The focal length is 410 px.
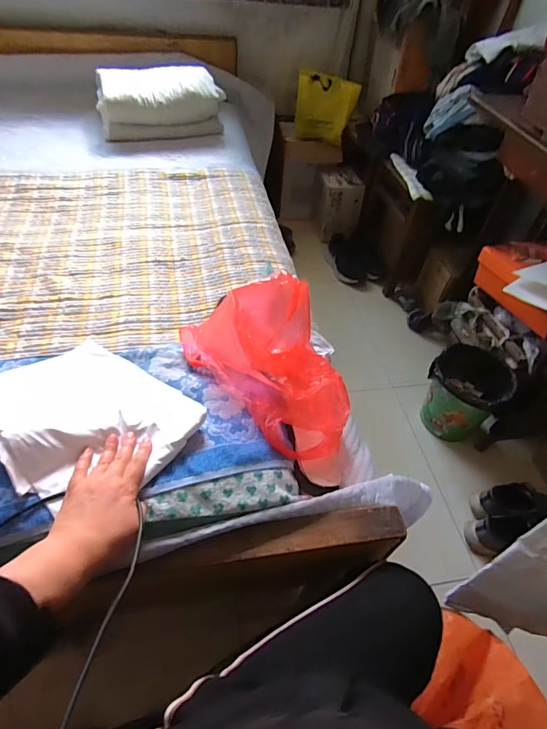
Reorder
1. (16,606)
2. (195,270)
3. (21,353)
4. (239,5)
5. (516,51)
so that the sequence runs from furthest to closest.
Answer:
1. (239,5)
2. (516,51)
3. (195,270)
4. (21,353)
5. (16,606)

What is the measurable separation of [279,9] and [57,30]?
0.89m

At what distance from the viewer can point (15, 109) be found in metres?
1.58

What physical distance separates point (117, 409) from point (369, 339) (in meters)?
1.20

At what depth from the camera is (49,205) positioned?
114.3cm

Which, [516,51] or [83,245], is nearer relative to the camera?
[83,245]

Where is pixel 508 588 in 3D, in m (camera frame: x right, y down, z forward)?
(0.283, 0.269, 0.494)

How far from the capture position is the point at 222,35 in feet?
5.42

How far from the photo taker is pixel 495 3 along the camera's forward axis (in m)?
1.51

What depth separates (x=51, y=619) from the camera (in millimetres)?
373

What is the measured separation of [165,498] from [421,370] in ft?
3.60

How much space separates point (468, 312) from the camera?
133.3 cm

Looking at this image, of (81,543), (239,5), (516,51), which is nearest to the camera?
(81,543)

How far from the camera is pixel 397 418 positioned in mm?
1360

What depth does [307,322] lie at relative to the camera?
0.71 metres

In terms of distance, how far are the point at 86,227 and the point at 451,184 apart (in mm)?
1167

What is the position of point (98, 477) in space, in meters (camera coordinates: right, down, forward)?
(-0.207, 0.134, 0.486)

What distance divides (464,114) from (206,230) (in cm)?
95.1

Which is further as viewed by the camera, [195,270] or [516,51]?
[516,51]

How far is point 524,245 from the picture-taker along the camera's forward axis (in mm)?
1306

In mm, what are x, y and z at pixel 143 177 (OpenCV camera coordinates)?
(-405, -582, 1276)

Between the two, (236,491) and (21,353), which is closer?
(236,491)

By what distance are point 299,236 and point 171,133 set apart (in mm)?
756
